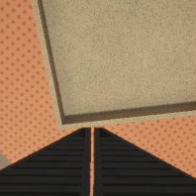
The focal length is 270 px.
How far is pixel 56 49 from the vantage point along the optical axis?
0.301m

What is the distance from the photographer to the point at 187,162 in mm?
360

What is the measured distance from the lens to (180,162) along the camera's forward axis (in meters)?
0.360

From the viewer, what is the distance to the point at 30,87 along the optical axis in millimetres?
322

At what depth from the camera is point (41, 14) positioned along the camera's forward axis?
27.9 cm

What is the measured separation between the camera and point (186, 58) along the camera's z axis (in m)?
0.303
